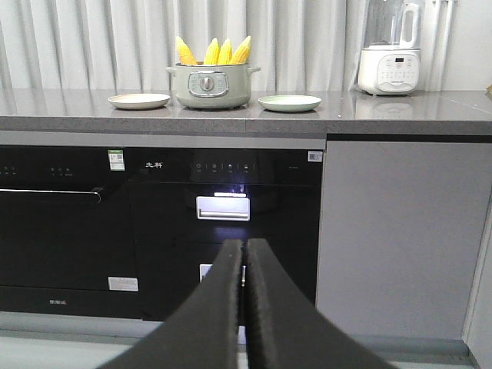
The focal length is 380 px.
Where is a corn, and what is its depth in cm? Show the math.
Position in the image: (240, 58)
Endpoints: (236, 64), (250, 36)
Span in the image = √((250 - 236)² + (64 - 36)²) = 31 px
Physical span ≈ 9.4 cm
Distance = focal length · physical span / span in the image = 380 · 9.4 / 31 = 115.2 cm
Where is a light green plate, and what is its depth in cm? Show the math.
Position in the image: (282, 104)
Endpoints: (260, 103), (319, 103)
Span in the image = 319 - 260 = 59 px
Physical span ≈ 17.6 cm
Distance = focal length · physical span / span in the image = 380 · 17.6 / 59 = 113.4 cm
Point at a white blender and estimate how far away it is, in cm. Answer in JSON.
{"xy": [390, 54], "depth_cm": 136.6}
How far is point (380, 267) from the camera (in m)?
1.179
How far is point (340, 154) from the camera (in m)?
1.069
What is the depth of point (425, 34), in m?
1.512
